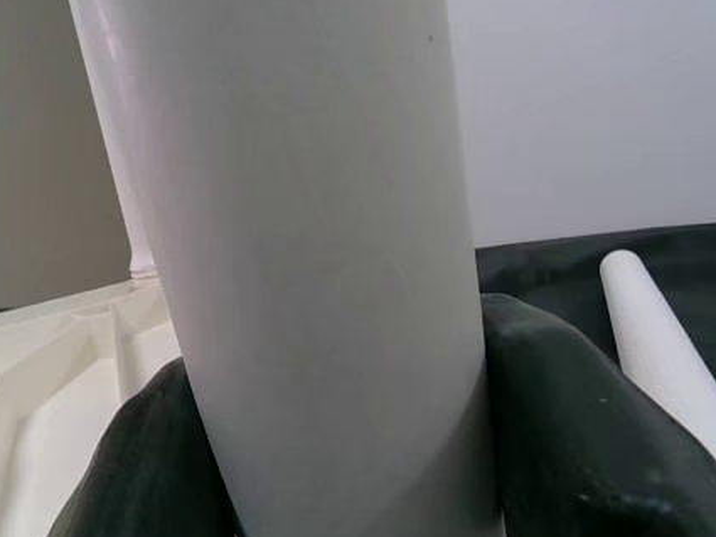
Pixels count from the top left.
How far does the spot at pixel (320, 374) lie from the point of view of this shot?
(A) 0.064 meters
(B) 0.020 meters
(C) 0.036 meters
A
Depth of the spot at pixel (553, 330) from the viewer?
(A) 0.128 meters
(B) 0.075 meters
B
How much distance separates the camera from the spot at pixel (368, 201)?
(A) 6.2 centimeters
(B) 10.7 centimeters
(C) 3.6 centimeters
A
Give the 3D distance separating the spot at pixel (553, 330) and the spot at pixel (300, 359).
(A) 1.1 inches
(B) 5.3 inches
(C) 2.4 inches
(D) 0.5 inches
A
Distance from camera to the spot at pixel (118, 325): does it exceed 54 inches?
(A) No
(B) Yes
A
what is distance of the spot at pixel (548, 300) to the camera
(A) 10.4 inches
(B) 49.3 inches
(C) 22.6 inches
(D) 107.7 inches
C
